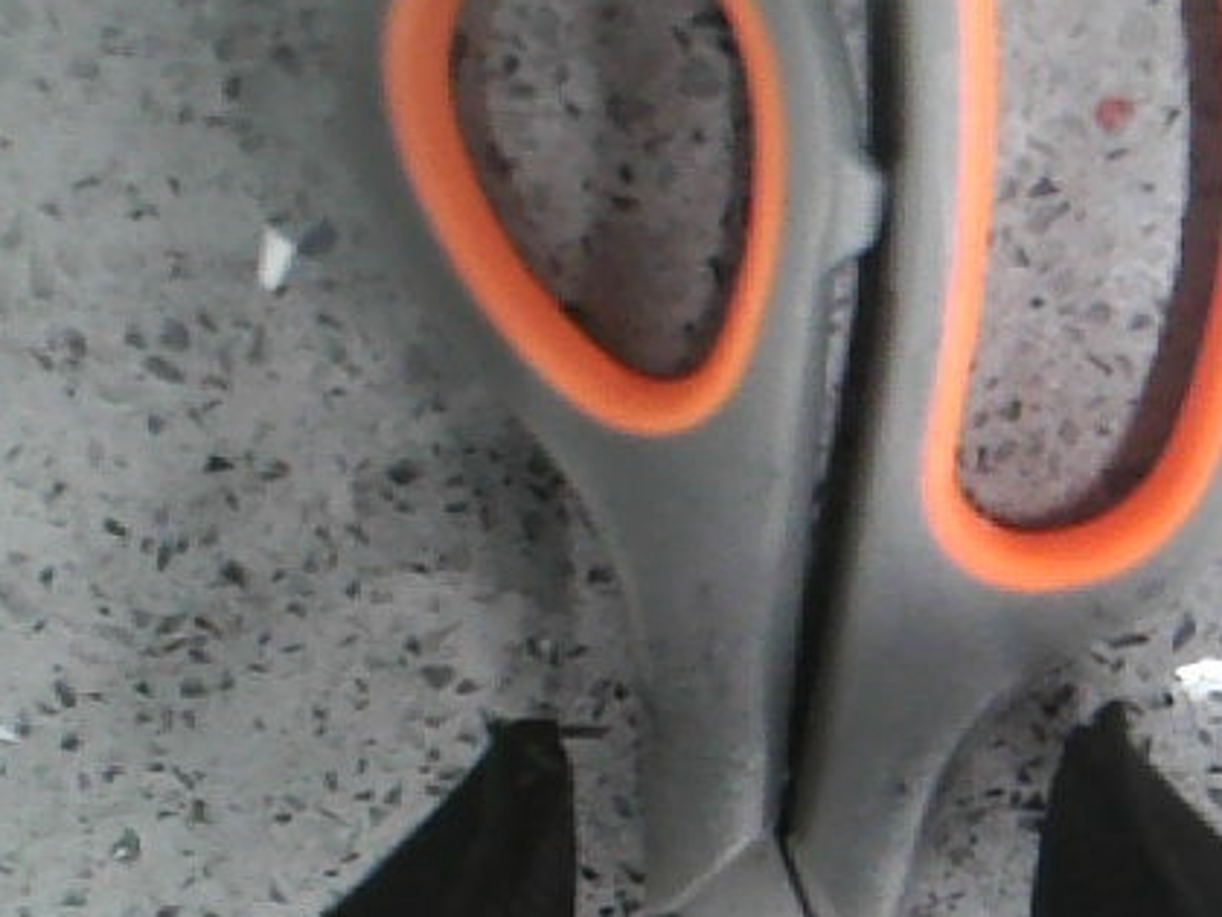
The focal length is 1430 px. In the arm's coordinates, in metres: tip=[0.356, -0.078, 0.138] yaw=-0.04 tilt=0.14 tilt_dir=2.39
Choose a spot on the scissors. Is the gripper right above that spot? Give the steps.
Scissors: pixel (821, 650)
Going straight down, the gripper lands at: (818, 771)
Offset right in the picture ≈ 0.000 m
Offset up in the picture ≈ 0.011 m
Picture right, in the arm's axes = (cos(yaw), sin(yaw)) = (cos(-0.04), sin(-0.04)) = (0.999, -0.040)
Picture up, in the arm's axes = (-sin(yaw), cos(yaw)) = (0.040, 0.999)
Move = offset right · picture right + offset up · picture up = 0.000 · (0.999, -0.040) + 0.011 · (0.040, 0.999) = (0.000, 0.011) m
Target = tip + move = (0.356, -0.078) + (0.000, 0.011) = (0.356, -0.067) m
Length of the move = √(0.000² + 0.011²) = 0.011 m
Lined up (within 0.02 m)? 0.011 < 0.02, so yes
